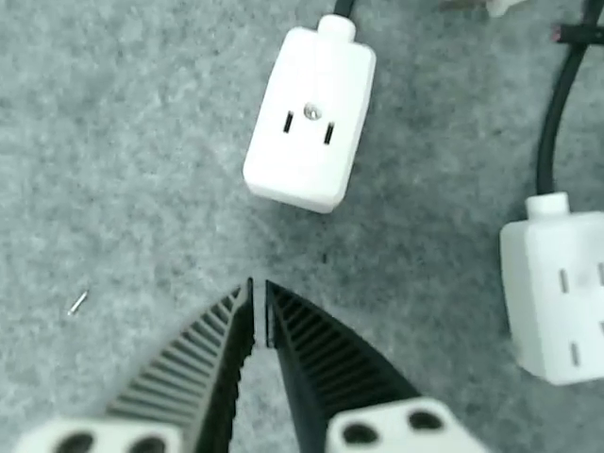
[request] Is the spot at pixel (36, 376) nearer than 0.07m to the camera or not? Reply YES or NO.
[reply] NO
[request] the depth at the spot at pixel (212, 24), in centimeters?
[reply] 14.2cm
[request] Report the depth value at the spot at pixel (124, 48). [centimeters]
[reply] 14.2cm
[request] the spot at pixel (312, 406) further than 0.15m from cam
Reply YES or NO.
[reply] NO
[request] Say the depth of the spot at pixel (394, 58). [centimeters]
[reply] 14.2cm
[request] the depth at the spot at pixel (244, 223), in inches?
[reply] 5.7in
